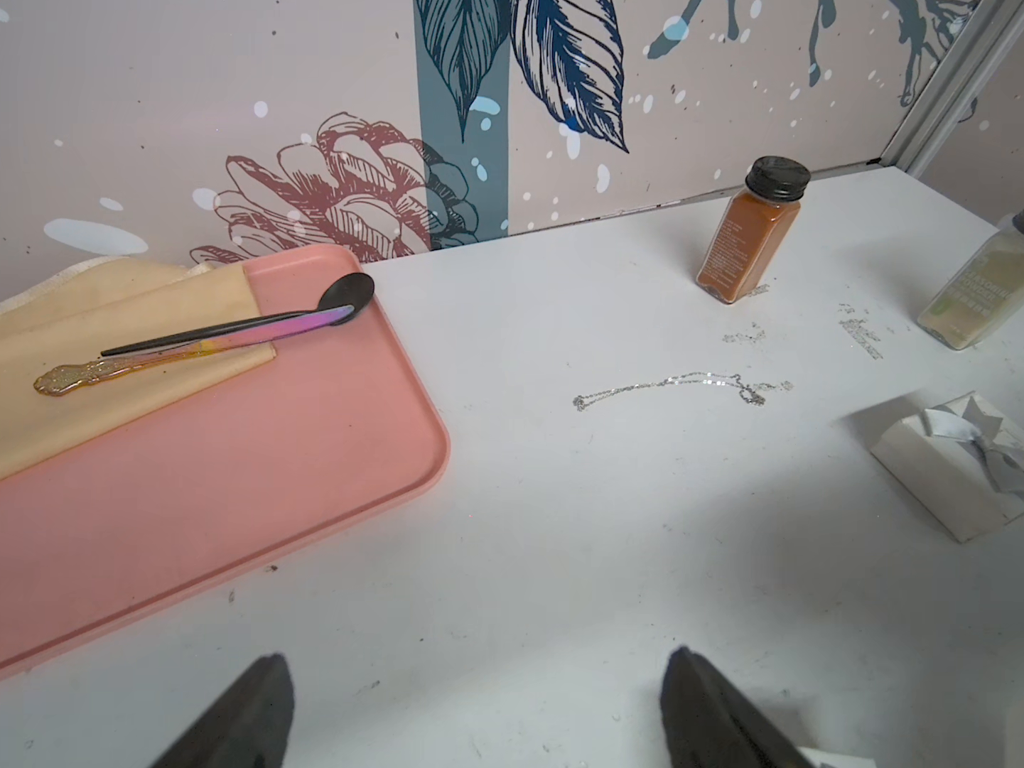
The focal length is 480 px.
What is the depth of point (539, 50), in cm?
41.9
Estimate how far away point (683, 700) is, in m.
0.09
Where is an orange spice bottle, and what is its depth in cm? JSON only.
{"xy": [764, 207], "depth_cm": 37.3}
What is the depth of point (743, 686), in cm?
25.1
